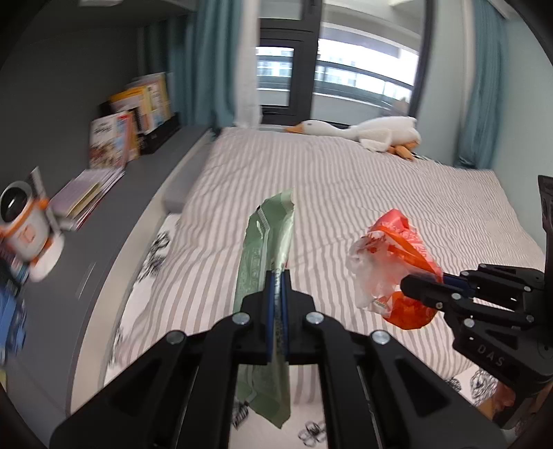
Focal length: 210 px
When you look at this picture and think about how far things are from the camera, which would you say is nearer, the striped bed at (363, 180) or the spot at pixel (326, 135)? Reply in plain English.
Between the striped bed at (363, 180) and the spot at pixel (326, 135), the one more in the foreground is the striped bed at (363, 180).

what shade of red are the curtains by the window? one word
blue

How far away does the green wrapper at (266, 238) sit from the point where this was shot? Reply in plain English.
From the lens, the green wrapper at (266, 238) is about 138 mm away.

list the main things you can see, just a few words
bed, crinkly wrappers, black gripper, plush toy, books, curtains, window

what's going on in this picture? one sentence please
a black robotic gripper is held over a bed in a bedroom, with a couple of crinkly wrappers near it and a window in the background.

